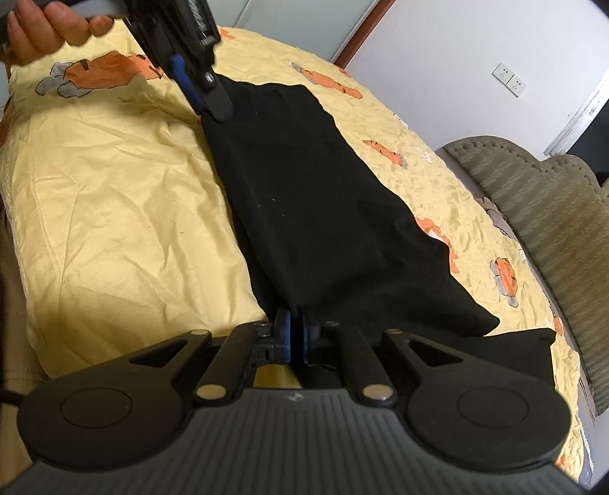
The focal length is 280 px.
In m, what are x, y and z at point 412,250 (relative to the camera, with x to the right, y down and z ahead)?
(0.101, 0.005, 0.234)

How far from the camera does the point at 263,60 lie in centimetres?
46.5

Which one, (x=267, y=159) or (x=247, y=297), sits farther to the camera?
(x=267, y=159)

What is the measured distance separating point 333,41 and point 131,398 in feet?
5.569

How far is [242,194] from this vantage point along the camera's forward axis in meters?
0.177

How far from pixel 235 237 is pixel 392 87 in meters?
1.530

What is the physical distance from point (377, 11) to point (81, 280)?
1762 mm

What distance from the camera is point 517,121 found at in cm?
96.5

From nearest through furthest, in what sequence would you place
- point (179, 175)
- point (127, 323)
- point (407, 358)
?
point (407, 358) → point (127, 323) → point (179, 175)

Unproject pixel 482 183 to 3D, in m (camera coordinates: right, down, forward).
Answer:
(0.912, -0.295, 1.149)

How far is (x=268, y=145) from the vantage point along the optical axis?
22.7 cm

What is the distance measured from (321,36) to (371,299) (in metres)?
1.514

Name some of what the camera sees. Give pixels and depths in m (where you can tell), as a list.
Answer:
- black pants [315,198]: 0.218 m
- padded olive headboard [544,213]
- yellow bedspread [113,198]: 0.145 m

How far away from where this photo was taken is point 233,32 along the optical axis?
1.663 feet

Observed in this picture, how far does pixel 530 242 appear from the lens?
1.053 m

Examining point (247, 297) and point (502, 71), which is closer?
point (247, 297)

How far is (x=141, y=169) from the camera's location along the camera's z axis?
6.63 inches

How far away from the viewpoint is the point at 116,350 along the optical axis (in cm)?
10.2
